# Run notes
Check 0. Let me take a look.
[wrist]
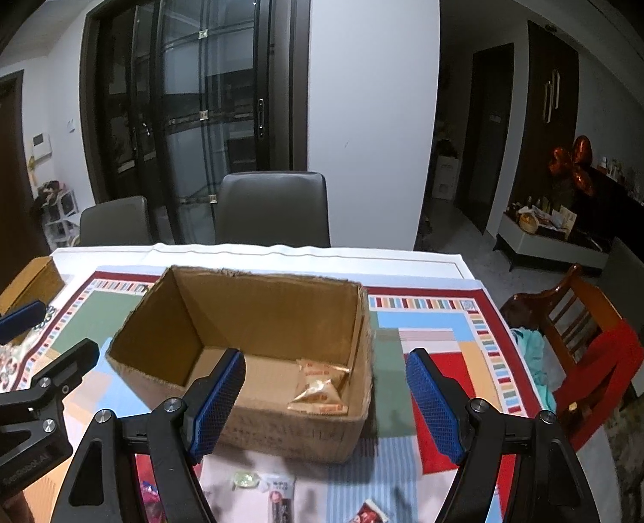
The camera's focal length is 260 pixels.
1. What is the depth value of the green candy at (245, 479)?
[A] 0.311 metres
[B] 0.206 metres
[B]
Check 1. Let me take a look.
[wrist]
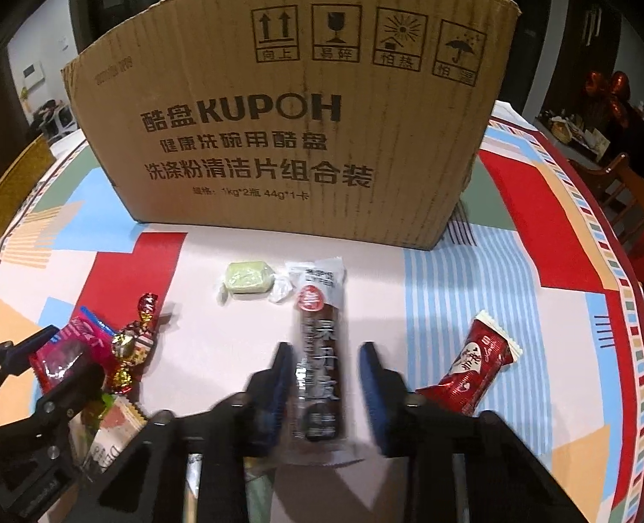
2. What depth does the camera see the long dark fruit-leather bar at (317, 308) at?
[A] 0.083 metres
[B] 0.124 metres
[B]
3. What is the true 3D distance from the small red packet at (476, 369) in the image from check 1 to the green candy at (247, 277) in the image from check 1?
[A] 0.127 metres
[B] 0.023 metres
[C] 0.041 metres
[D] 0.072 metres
[A]
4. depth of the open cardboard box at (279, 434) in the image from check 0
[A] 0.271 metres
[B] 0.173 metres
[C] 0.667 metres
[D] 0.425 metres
[B]
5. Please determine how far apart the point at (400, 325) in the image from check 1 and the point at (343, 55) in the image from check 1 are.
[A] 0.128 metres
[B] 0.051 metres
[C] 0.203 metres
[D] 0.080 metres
[A]
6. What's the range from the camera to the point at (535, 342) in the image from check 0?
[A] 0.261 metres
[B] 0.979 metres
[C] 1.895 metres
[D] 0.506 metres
[D]
